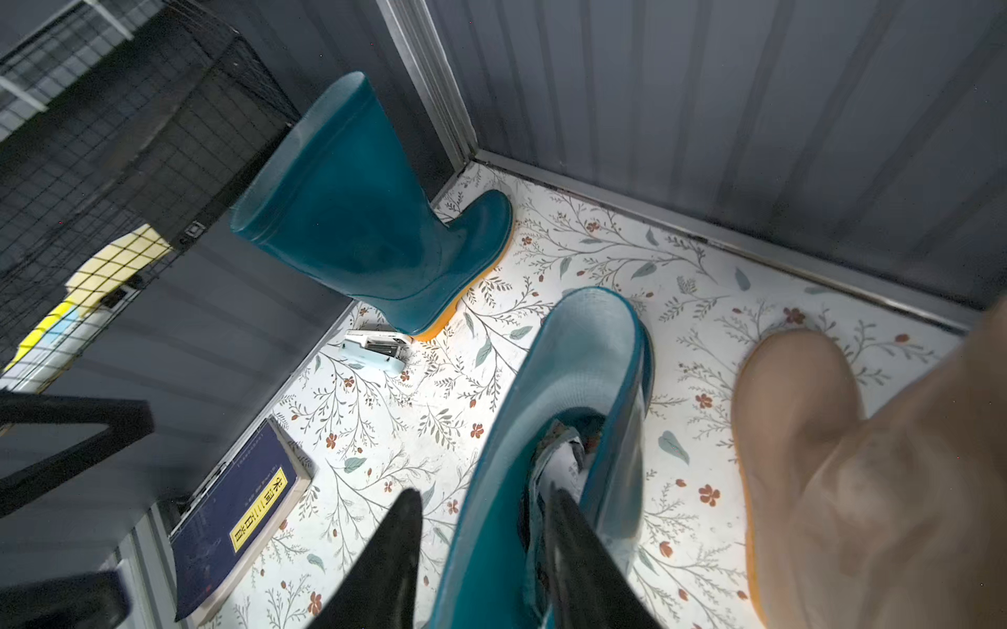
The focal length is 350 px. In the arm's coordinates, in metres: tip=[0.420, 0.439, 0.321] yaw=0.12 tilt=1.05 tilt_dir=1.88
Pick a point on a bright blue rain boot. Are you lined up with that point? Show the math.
Bright blue rain boot: pixel (333, 208)
Where the gripper would land if it went straight down: (586, 533)
Gap right in the image ~ -0.166 m
Gap up in the image ~ 0.225 m
Image right, in the arm's axes = (cos(yaw), sin(yaw)) = (cos(0.12), sin(0.12)) = (0.993, 0.120)
Image up, in the arm's axes = (-sin(yaw), cos(yaw)) = (-0.120, 0.993)
Move = gap right * image right + gap up * image up = -0.166 * (0.993, 0.120) + 0.225 * (-0.120, 0.993) = (-0.192, 0.204) m
Target = tip + move = (0.420, 0.439) + (-0.192, 0.204) = (0.228, 0.643) m
Distance to move = sqrt((-0.192)**2 + 0.204**2) = 0.280 m
Lined up (within 0.02 m)? 0.280 >= 0.02, so no
